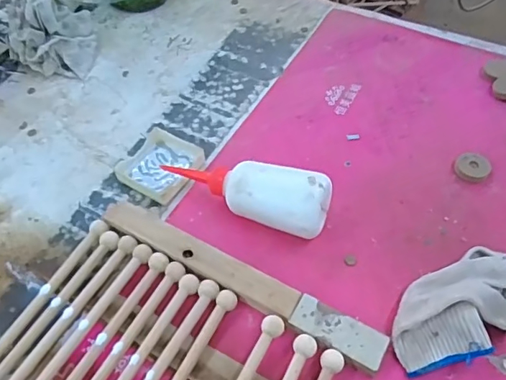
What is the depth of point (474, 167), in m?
0.516
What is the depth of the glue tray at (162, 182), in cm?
53.8
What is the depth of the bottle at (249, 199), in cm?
48.9
